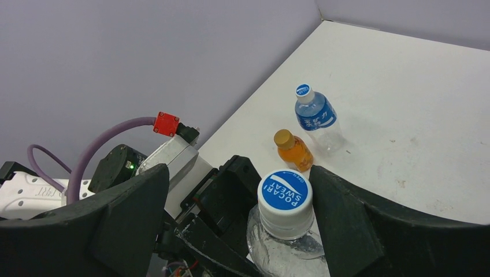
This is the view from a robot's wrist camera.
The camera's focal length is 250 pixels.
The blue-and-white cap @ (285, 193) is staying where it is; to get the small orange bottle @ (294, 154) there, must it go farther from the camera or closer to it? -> Closer.
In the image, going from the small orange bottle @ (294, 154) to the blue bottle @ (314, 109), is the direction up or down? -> Up.
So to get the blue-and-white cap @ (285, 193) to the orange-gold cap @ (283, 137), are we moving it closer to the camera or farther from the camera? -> Farther.
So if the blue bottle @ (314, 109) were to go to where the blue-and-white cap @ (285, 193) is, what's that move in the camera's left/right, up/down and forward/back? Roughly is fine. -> Left 0.11 m, down 0.08 m, back 0.34 m.
